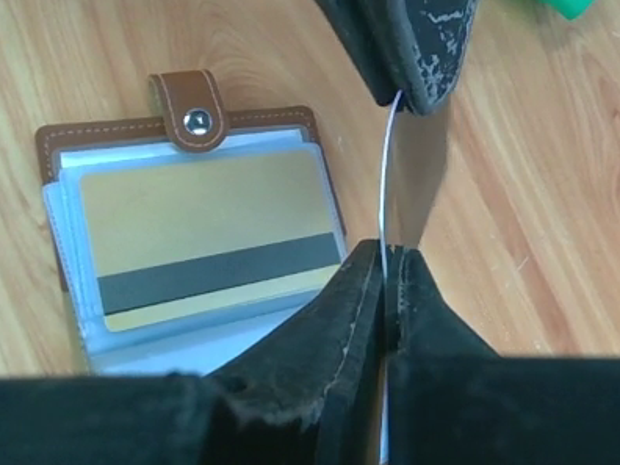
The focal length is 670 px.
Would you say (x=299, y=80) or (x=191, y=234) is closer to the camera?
(x=191, y=234)

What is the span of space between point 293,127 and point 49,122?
0.09 meters

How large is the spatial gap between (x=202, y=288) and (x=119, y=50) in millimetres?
98

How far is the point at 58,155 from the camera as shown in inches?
9.42

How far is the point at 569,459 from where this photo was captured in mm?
30

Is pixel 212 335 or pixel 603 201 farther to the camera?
pixel 603 201

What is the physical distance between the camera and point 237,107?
27.6cm

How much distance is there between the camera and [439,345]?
87 mm

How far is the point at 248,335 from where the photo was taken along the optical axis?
240mm

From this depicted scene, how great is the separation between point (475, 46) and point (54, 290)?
22.4 cm

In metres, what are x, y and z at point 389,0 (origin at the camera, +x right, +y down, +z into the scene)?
(0.015, -0.043, 0.121)

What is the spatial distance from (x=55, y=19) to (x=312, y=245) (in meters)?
0.13

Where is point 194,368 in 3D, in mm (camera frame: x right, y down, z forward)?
(-36, 43, 230)

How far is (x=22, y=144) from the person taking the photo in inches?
9.58

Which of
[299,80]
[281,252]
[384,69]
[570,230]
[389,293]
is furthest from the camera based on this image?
[570,230]

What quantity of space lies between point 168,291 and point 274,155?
0.07 m

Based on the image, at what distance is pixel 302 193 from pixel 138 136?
63mm

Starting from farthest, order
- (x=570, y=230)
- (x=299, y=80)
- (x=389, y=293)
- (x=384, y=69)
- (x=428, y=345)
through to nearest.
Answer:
(x=570, y=230)
(x=299, y=80)
(x=384, y=69)
(x=389, y=293)
(x=428, y=345)

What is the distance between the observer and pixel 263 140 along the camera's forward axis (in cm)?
26.8

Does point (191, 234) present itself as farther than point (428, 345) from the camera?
Yes

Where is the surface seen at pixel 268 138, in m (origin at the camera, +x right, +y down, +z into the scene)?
(-0.015, -0.037, 0.269)

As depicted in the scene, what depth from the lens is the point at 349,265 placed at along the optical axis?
0.13 m

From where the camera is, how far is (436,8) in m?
0.13
